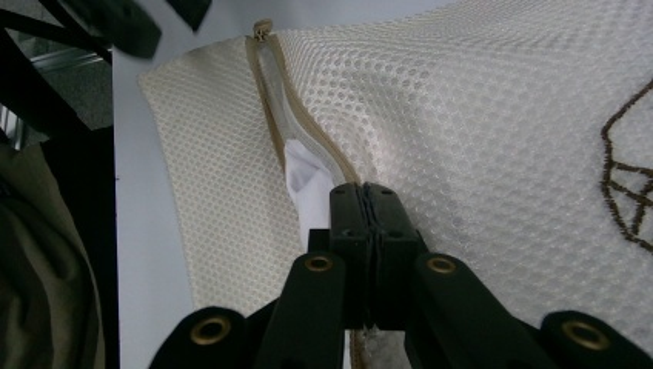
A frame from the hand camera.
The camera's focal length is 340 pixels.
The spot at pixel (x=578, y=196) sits 121 millimetres from the camera.
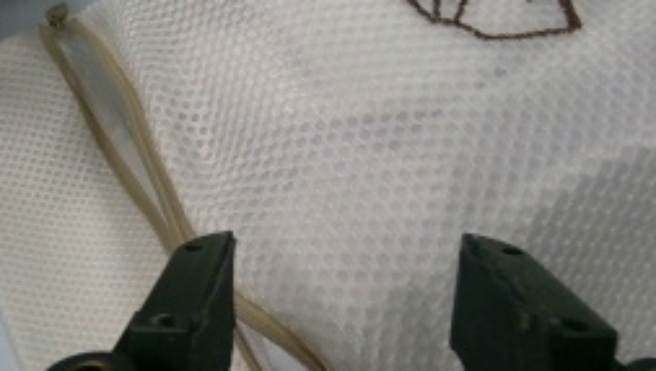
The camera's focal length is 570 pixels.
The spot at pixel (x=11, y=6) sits 343 millimetres from the camera.
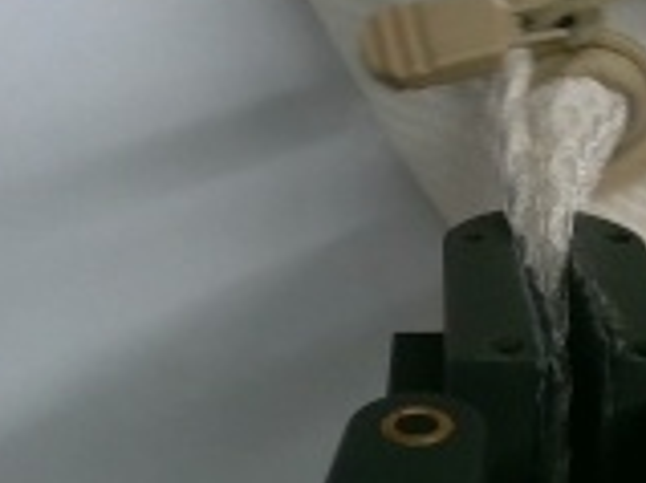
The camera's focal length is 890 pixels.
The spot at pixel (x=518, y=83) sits 95 millimetres from the camera.
